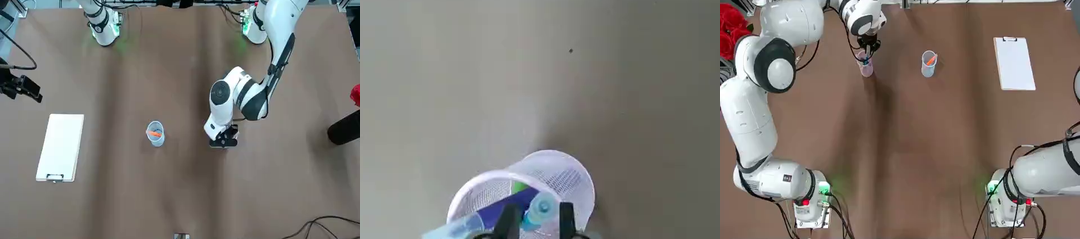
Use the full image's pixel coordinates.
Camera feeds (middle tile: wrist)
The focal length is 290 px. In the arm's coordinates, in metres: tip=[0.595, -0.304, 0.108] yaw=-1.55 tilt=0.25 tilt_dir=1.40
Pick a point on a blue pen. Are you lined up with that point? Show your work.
Blue pen: pixel (536, 208)
Going straight down, the gripper lands at: (548, 207)
Error right in the image ≈ -0.007 m
Error up in the image ≈ -0.002 m
Image right, in the arm's axes = (cos(yaw), sin(yaw)) = (cos(-1.55), sin(-1.55)) = (0.021, -1.000)
Image up, in the arm's axes = (-sin(yaw), cos(yaw)) = (1.000, 0.021)
Move = error right × image right + error up × image up = -0.007 × (0.021, -1.000) + (-0.002) × (1.000, 0.021) = (-0.002, 0.007) m
Goal = tip + move = (0.595, -0.304) + (-0.002, 0.007) = (0.593, -0.297) m
Distance to move = √((-0.002)² + 0.007²) = 0.007 m
Lined up (within 0.02 m)? 0.007 < 0.02, so yes
